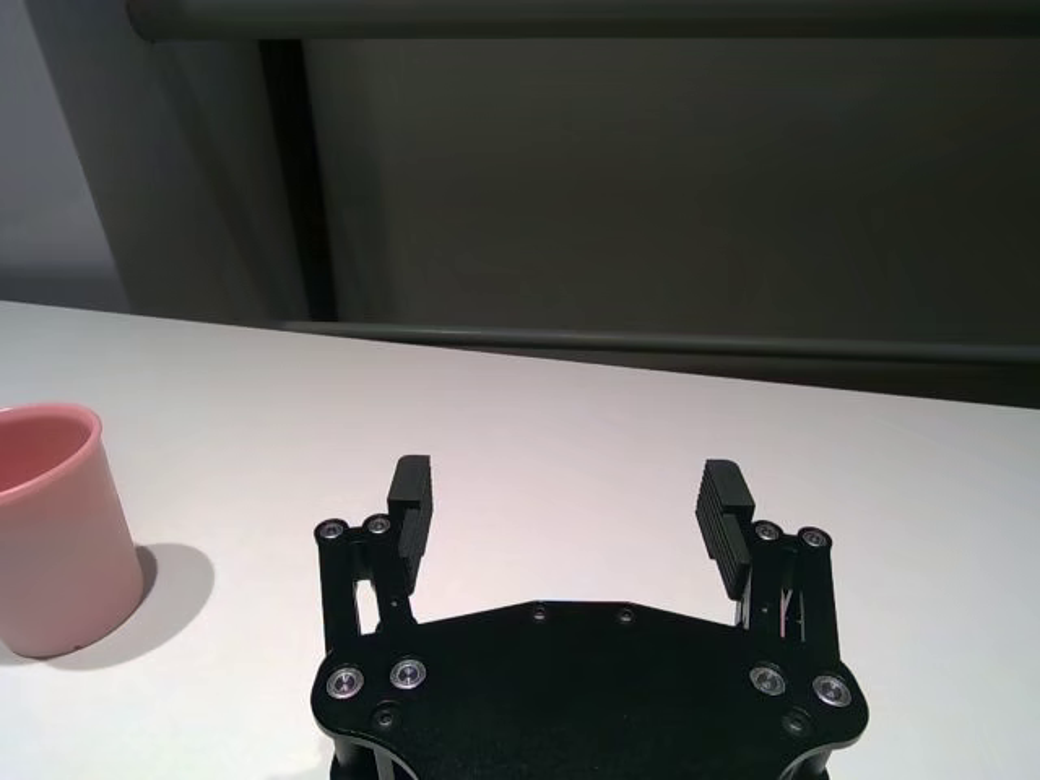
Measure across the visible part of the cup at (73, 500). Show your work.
True size ≈ 10.0 cm
Endpoints: (73, 405), (73, 652)
Apparent size = 652 - 405 = 247 px
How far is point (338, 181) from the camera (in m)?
0.91
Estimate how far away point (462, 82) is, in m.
0.81
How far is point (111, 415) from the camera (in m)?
0.41
